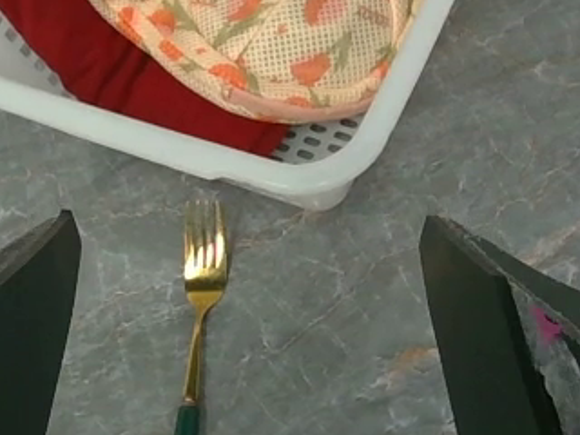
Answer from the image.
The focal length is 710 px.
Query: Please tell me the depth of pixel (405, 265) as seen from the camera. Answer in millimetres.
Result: around 383 millimetres
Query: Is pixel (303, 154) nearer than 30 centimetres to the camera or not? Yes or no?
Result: no
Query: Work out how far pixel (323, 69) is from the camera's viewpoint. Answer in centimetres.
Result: around 40.5 centimetres
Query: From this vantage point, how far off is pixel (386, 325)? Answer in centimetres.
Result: around 37.0 centimetres
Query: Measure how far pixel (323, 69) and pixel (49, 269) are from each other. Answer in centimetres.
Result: around 29.8 centimetres
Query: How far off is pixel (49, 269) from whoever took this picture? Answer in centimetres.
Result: around 12.9 centimetres
